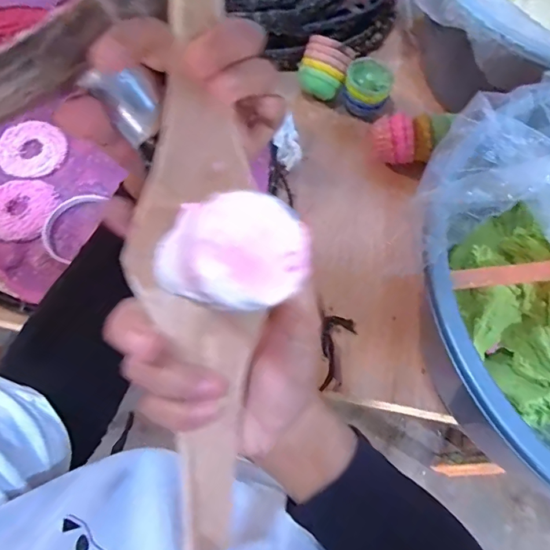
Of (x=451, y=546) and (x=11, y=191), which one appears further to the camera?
(x=11, y=191)

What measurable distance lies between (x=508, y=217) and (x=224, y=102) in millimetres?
397

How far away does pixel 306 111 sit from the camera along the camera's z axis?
2.049 ft

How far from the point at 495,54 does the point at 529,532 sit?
4.103ft

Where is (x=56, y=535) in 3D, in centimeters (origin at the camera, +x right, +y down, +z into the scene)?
(-11.2, 13.5, 24.5)

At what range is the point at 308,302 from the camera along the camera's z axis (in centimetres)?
22.5

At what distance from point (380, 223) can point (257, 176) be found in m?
0.160

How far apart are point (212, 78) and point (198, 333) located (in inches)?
4.74

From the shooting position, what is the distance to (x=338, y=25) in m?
0.615

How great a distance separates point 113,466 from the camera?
0.316 m

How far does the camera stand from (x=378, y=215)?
1.811 feet

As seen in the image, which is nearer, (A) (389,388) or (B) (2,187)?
(A) (389,388)

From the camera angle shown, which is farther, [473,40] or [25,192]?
[25,192]

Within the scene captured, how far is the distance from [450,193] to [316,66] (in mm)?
313

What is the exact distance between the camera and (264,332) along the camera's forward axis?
0.754 ft

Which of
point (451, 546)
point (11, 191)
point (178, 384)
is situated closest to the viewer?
point (178, 384)

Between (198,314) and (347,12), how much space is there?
0.588 m

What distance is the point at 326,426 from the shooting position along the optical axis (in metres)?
0.251

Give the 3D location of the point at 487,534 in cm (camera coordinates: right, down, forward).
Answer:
(58.1, 70.5, 120.1)

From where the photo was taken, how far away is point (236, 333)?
227mm

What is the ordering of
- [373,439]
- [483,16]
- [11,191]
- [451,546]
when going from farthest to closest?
[373,439]
[11,191]
[483,16]
[451,546]

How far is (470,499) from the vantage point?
1232 millimetres

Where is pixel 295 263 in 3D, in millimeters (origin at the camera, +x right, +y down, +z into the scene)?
(6, -3, 119)
